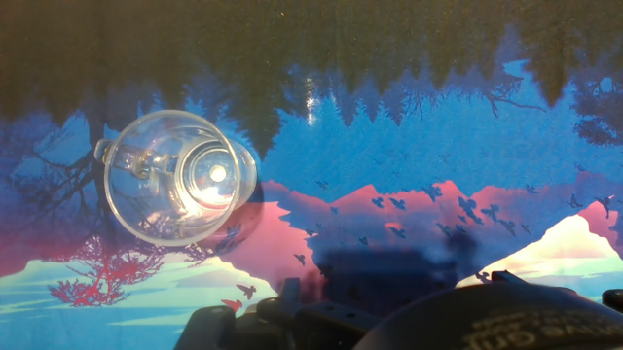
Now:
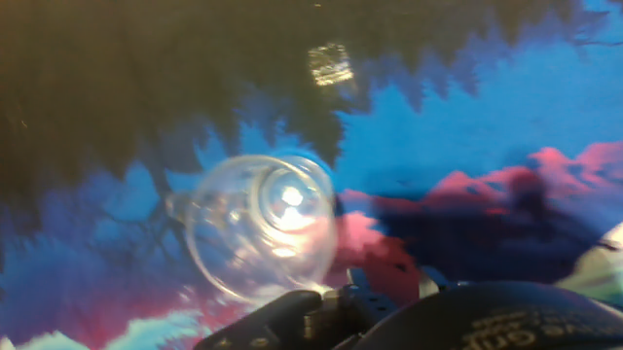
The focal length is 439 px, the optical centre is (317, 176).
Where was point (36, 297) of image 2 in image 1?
out of view
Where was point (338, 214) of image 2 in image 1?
[257, 200]
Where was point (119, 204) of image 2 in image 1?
[50, 145]
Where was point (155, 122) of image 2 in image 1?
[107, 76]
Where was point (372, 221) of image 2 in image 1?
[285, 212]
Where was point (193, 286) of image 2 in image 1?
[101, 237]
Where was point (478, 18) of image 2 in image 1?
[413, 59]
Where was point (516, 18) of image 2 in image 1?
[444, 67]
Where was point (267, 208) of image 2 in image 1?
[191, 178]
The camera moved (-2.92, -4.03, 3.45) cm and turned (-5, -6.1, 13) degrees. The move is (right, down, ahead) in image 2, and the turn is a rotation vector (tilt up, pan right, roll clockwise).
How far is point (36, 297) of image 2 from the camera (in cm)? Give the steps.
Match in image 1: out of view, so can't triangulate
Estimated depth ≈ 42.9 cm
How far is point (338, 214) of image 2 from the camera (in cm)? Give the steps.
Match in image 1: (257, 200)
Lens distortion: small
With the camera's turn undone = (257, 200) rotated by (5, 6.1, -13) degrees = (306, 169)
Disparity in y = 169 - 214 = -45 px
Pixels from centre = 169 - 176 = -7 px
Depth = (focal length · move down - pixels from centre · move ahead) / disparity = (439 · (-4.03) - (-7) · 3.45) / (-45) = (-1769.17 - (-24.15)) / (-45) = -1745.02 / (-45) = 38.8 cm
